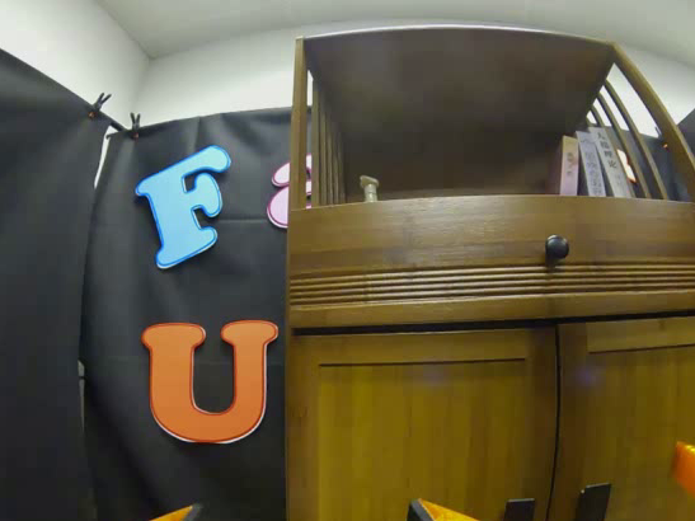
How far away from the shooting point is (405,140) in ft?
2.752

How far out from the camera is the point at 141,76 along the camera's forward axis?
1.675 metres

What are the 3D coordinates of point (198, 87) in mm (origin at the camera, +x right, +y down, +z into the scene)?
(-637, -918, 1600)

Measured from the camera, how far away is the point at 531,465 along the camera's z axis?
0.321 meters

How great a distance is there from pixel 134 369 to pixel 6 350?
28.9cm

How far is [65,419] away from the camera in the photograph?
59.7 cm

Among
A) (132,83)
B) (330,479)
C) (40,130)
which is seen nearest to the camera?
(330,479)

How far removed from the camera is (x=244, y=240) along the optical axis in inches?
34.25

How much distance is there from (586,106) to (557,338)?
64.0cm

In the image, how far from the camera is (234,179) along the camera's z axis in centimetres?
92.0

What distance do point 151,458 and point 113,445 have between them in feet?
0.315

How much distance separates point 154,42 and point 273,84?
81.4 cm

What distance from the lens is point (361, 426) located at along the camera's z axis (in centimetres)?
35.0

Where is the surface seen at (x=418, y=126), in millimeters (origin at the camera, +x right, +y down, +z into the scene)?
(148, -320, 798)

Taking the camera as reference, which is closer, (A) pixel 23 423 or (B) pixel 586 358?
(B) pixel 586 358

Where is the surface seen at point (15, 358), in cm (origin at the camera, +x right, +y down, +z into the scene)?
(-60.0, 17.2, 53.5)

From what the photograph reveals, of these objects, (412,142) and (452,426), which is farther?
(412,142)

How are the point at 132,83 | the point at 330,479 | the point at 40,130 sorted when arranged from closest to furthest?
1. the point at 330,479
2. the point at 40,130
3. the point at 132,83

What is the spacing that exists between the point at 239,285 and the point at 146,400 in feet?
1.147

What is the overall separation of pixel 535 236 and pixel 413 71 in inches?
18.19

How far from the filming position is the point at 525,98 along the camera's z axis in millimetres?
694

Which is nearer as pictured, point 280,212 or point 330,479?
point 330,479

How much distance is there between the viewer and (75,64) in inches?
48.11
